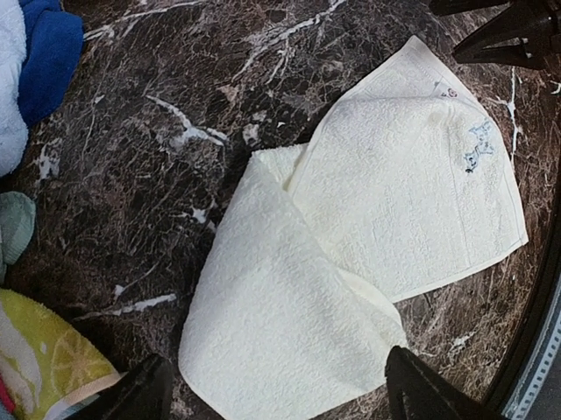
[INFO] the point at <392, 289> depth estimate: 21.1 centimeters
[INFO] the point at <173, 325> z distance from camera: 18.9 centimeters
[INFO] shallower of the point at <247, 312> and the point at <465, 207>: the point at <247, 312>
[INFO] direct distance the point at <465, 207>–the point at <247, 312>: 20.3 centimeters
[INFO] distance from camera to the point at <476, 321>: 22.3 centimeters
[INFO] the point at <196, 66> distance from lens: 20.3 centimeters
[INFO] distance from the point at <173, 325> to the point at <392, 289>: 16.1 centimeters
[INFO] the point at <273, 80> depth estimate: 21.1 centimeters
